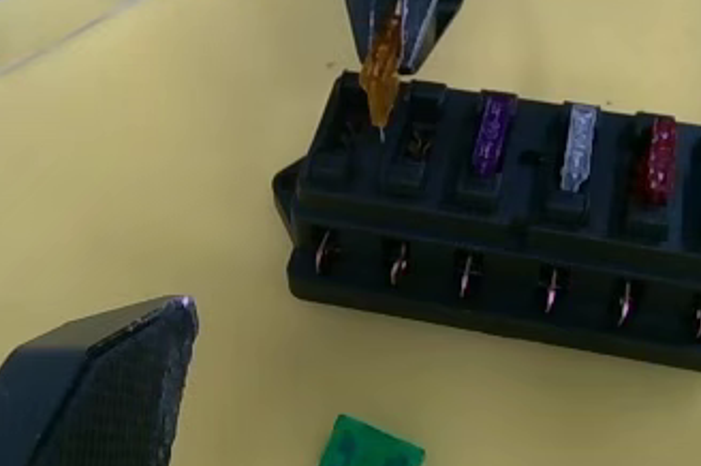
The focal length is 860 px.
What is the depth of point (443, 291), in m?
0.186
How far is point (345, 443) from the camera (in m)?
0.168
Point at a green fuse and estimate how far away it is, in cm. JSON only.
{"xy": [366, 460], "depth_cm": 16.6}
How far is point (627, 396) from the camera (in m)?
0.181
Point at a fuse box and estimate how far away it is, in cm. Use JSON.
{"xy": [569, 225], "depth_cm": 17.0}
